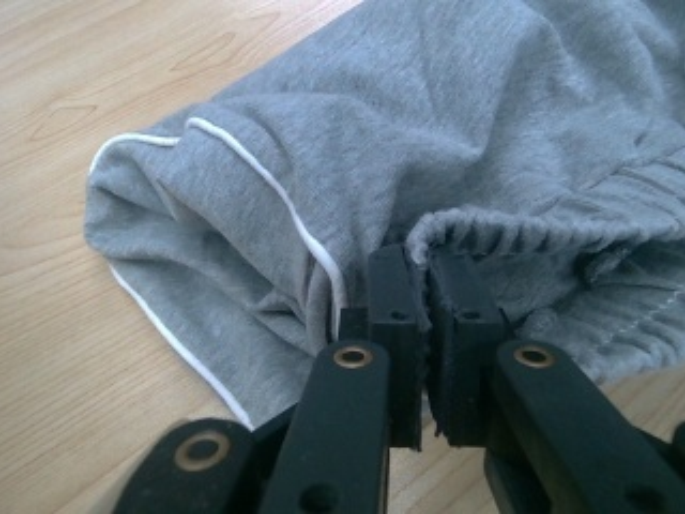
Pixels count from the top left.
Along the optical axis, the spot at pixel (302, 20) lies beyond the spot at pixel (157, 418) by 86 mm.
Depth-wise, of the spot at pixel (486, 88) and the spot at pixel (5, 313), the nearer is the spot at pixel (486, 88).
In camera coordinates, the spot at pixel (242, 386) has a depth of 130 mm.
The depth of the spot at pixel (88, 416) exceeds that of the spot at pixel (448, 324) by 67 mm.
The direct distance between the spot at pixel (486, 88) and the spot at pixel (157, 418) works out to 143 mm.
